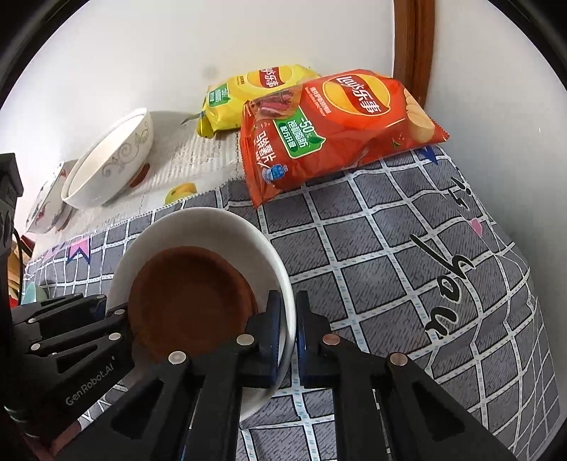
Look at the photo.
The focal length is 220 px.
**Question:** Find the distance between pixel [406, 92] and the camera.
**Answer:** 15.0 cm

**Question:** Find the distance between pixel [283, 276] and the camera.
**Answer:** 9.4 cm

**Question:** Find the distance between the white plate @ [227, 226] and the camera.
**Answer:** 11.8 cm

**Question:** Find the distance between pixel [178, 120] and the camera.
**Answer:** 31.4 cm

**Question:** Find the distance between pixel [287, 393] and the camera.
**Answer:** 10.5 cm

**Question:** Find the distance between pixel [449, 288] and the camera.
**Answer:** 11.4 cm

